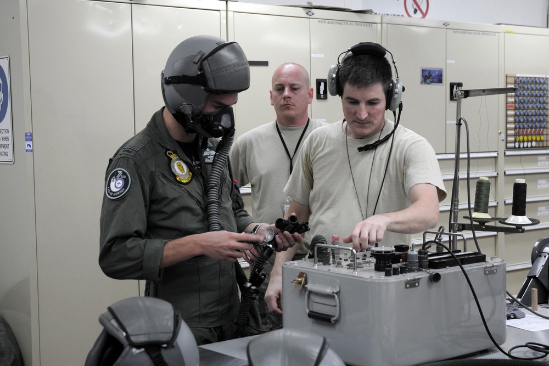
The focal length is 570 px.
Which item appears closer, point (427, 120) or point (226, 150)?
point (226, 150)

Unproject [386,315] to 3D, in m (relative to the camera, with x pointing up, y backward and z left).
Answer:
(-0.28, -1.23, -0.24)

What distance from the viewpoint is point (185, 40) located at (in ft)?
5.15

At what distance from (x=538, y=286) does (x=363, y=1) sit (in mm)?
3080

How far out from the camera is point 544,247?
6.91 feet

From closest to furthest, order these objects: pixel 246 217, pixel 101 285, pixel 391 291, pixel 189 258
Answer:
pixel 391 291, pixel 189 258, pixel 246 217, pixel 101 285

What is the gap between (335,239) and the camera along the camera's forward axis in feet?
4.58

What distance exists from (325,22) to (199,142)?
2.19 metres

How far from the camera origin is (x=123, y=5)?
9.98ft

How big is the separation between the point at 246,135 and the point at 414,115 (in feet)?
4.95

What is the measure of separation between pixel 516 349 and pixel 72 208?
2.27 m

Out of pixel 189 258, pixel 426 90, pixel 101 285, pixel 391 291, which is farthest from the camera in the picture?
pixel 426 90

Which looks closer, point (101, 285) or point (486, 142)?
point (101, 285)

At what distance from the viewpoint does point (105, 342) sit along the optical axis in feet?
3.04

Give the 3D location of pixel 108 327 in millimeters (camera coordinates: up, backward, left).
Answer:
(-226, -891, 259)

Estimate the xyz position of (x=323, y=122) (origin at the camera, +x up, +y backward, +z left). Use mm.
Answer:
(340, -3184, -274)

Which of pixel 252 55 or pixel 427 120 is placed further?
pixel 427 120

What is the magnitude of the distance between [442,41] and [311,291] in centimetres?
317

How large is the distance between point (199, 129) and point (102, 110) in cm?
169

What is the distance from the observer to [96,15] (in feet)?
9.76

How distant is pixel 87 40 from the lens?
9.73 ft

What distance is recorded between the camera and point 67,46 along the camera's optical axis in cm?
292

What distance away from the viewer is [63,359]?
2.96 meters
